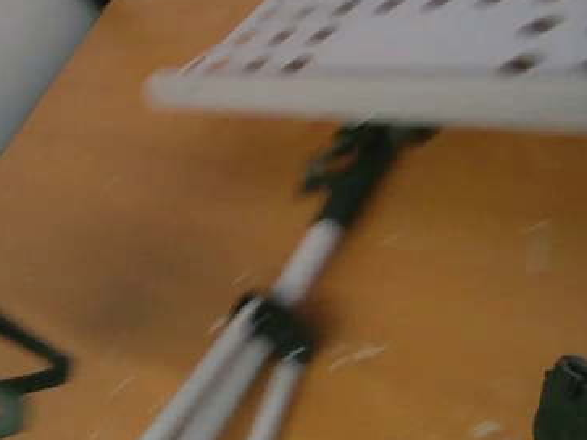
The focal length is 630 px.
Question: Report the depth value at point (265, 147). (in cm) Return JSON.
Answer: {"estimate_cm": 53.5}

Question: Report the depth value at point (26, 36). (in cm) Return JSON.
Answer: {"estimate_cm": 79.4}

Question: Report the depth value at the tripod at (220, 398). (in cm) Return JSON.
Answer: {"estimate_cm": 38.6}

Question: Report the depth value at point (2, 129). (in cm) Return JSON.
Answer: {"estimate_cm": 79.7}

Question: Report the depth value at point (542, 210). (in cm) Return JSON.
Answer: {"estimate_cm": 39.9}

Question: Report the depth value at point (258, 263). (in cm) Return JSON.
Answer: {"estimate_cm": 47.4}

